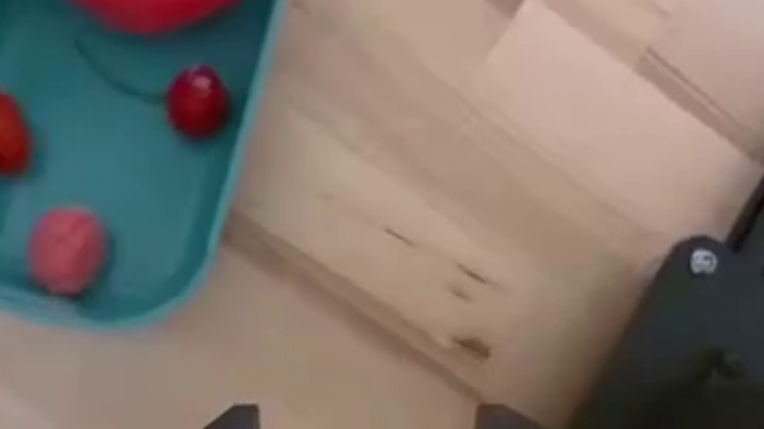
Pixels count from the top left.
**Question:** I'm curious how wide the cherry at 198,93 is. (in cm) Tell me briefly.
**Answer:** The cherry at 198,93: about 2.1 centimeters.

